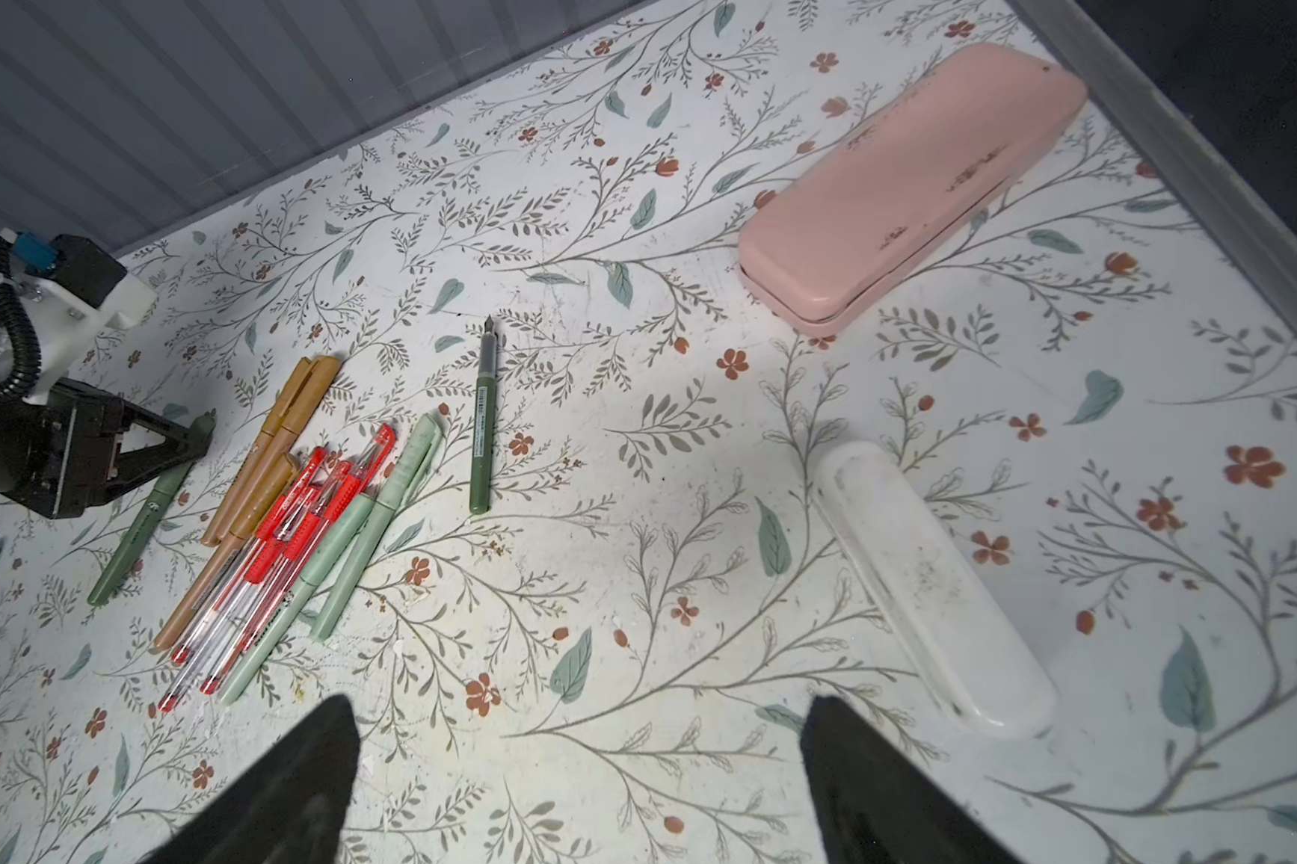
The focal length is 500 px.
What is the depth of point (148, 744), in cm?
30.8
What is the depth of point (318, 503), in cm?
32.1
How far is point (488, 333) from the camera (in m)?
0.33
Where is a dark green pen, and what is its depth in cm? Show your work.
Position in the image: (484, 424)
Edge pixels: (479, 514), (490, 317)
Size in the image = √((490 - 479)² + (514 - 317)²) = 197 px
Physical size ≈ 12.7 cm
Distance from the camera = focal length × physical size / size in the image = 500 × 12.7 / 197 = 32.2 cm
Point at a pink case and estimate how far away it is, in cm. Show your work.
Position in the image: (942, 151)
Edge pixels: (863, 124), (953, 231)
Size in the image = √((953 - 863)² + (231 - 124)²) = 140 px
Physical size ≈ 7.1 cm
Distance from the camera = focal length × physical size / size in the image = 500 × 7.1 / 140 = 25.4 cm
